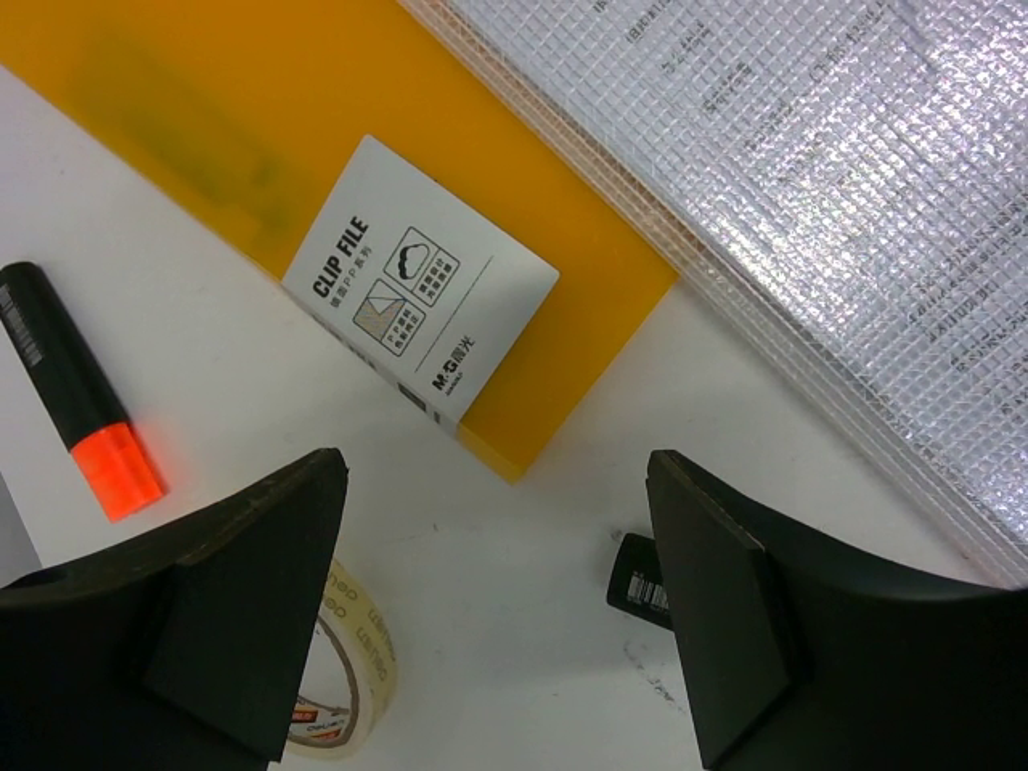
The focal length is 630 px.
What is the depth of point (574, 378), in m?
0.18
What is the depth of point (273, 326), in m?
0.21
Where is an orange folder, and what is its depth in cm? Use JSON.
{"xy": [241, 129], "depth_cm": 19.3}
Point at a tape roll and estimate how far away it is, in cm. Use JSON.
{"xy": [346, 675], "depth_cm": 23.2}
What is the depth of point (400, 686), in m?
0.23
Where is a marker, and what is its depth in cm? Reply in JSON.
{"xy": [82, 402], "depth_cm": 23.1}
